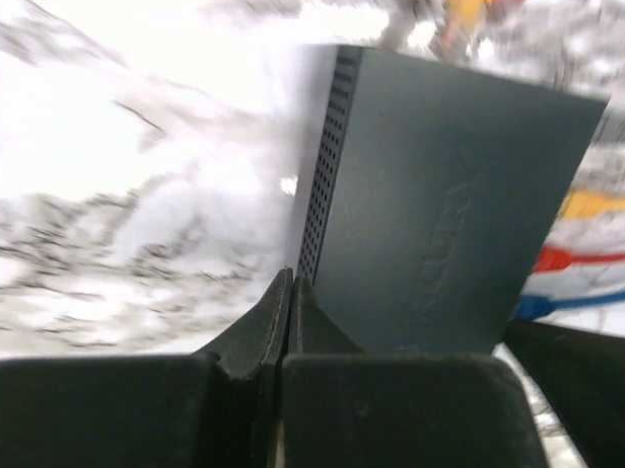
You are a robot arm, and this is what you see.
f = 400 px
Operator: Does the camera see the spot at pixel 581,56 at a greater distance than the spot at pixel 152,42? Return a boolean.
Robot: true
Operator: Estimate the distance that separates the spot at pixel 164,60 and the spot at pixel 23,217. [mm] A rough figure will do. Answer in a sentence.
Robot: They're about 75 mm apart.
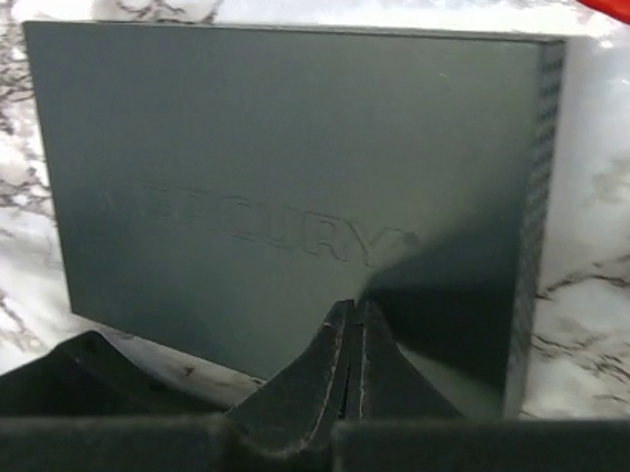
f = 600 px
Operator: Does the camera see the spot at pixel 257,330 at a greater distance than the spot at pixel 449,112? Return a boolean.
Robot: true
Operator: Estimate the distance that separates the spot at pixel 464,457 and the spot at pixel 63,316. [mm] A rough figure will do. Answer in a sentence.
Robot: They're about 274 mm apart.
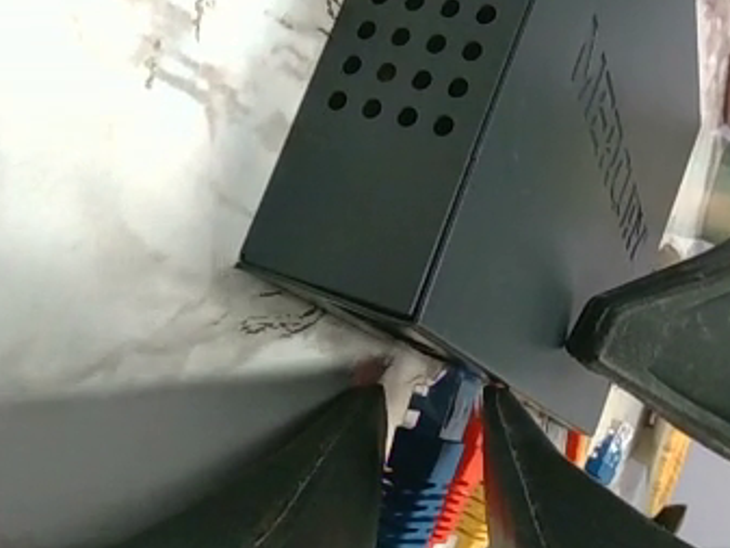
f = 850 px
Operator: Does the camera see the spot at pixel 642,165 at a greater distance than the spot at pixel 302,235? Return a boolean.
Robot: true
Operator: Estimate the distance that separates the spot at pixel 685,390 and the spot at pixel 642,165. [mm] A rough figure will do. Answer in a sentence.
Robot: They're about 52 mm apart.
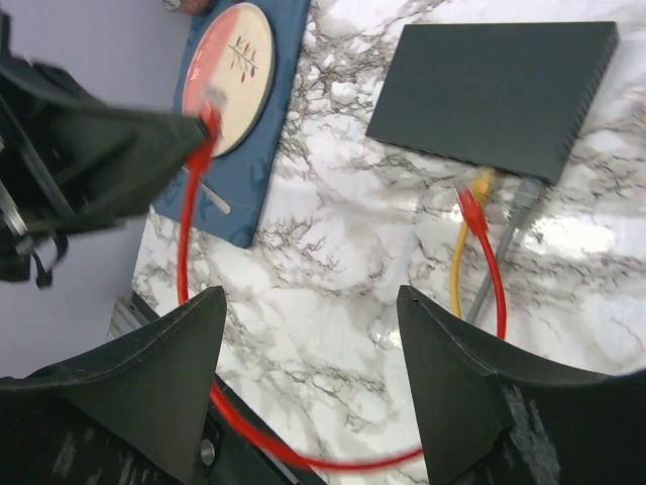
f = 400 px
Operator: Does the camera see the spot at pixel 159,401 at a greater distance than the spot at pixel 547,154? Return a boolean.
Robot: false
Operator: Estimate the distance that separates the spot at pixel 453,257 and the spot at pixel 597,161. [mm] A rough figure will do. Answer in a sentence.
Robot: They're about 111 mm apart.
